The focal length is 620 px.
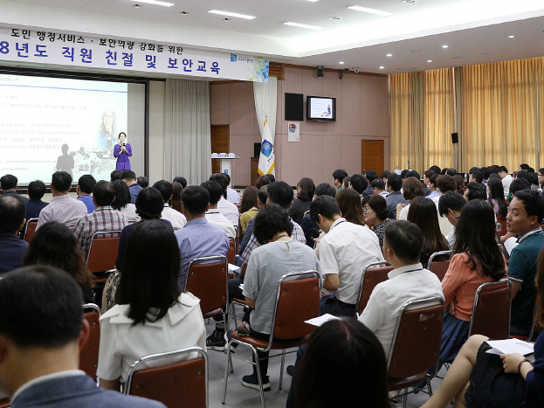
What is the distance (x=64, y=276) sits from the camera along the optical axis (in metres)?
1.39

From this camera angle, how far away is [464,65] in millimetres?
15689

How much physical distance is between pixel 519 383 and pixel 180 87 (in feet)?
45.2

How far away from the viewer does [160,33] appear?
12508 millimetres

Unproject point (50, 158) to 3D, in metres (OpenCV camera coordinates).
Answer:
(-4.69, -0.96, 13.37)

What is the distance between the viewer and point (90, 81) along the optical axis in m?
13.9

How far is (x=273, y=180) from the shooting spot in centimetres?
855

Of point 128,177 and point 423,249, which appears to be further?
point 128,177

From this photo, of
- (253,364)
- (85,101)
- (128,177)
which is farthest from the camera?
(85,101)

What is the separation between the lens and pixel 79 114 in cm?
1368

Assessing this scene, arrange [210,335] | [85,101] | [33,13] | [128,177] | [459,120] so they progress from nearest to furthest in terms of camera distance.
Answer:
[210,335] → [128,177] → [33,13] → [85,101] → [459,120]

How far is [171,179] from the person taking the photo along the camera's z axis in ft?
50.0

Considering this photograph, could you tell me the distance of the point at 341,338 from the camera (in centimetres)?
142

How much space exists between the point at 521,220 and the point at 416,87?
13.6 metres

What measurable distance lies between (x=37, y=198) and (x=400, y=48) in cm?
886

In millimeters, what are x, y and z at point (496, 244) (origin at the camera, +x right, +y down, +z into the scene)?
(1302, 233, 3514)

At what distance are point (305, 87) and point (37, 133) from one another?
21.2 ft

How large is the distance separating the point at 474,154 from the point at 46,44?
10.7m

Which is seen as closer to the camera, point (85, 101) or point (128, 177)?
point (128, 177)

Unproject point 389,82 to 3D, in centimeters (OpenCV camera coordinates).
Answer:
(342, -352, 1771)

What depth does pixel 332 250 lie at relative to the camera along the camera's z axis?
4136 mm

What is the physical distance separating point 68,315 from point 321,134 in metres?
15.1

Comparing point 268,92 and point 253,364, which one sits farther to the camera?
point 268,92
